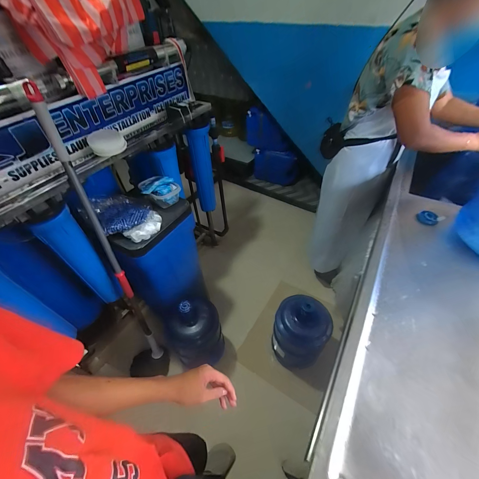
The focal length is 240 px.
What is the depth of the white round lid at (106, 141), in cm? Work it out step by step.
Endpoints: (87, 143), (127, 143)
Actual size ≈ 13.9 cm
Size in the image = 127 - 87 = 40 px
Distance from the camera = focal length * actual size / size in the image = 240 * 13.9 / 40 = 83.4 cm
